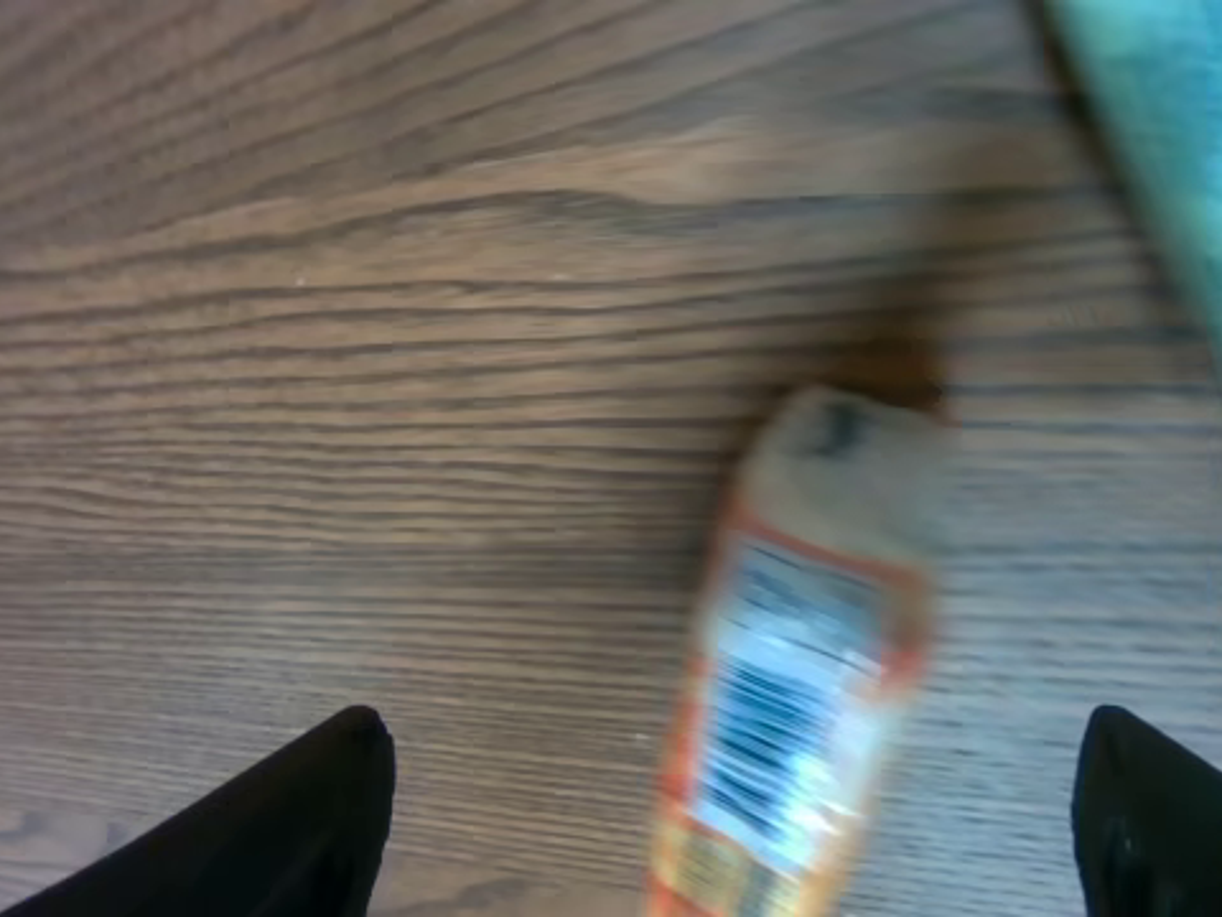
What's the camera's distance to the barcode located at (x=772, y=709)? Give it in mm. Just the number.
129
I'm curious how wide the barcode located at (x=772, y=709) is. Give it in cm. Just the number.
1.7
